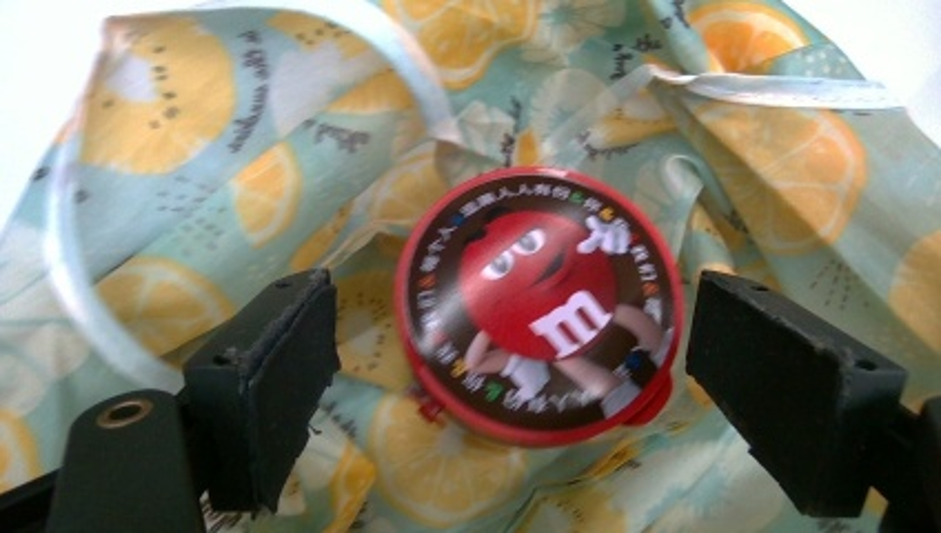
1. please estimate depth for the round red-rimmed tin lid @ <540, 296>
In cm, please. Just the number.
10.3
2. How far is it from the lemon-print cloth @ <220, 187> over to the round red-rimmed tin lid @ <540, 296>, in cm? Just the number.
8.5
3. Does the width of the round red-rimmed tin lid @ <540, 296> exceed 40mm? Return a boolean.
true
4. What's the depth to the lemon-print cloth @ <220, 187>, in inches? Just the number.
4.8
